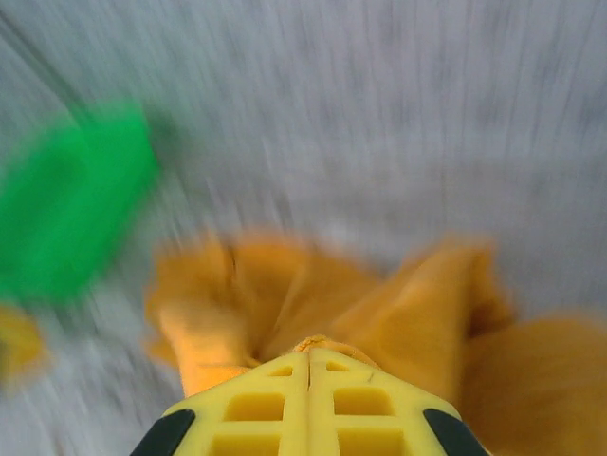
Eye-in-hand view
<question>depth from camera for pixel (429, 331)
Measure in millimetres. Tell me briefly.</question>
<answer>278 millimeters from the camera.</answer>
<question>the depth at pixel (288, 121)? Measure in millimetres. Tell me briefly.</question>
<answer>Somewhere near 628 millimeters.</answer>
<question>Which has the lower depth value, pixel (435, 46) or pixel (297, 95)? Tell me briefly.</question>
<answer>Pixel (435, 46) is the nearer one.</answer>
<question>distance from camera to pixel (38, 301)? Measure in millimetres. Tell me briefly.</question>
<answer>577 millimeters, roughly.</answer>
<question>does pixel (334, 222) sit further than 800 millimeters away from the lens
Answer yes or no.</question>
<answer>No</answer>
